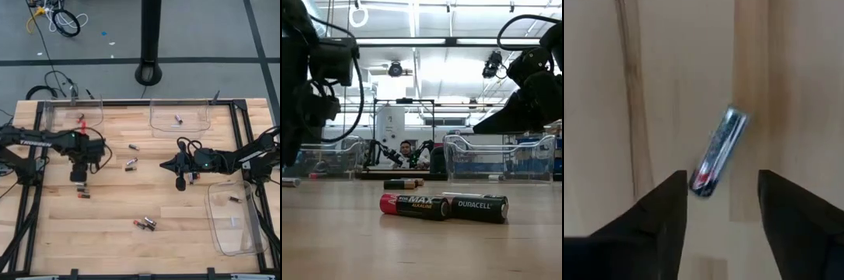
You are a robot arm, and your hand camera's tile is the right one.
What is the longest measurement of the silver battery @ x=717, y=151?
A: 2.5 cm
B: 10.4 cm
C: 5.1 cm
C
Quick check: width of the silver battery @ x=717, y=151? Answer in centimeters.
1.2 cm
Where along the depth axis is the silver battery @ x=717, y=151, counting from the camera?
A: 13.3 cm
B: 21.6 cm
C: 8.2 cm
A
